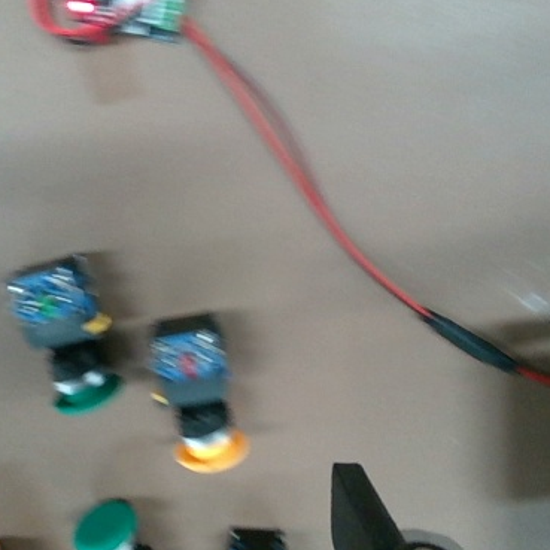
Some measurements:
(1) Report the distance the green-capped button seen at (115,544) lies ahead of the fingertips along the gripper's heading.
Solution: 0.150 meters
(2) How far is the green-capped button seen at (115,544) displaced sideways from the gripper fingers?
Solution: 0.038 meters left
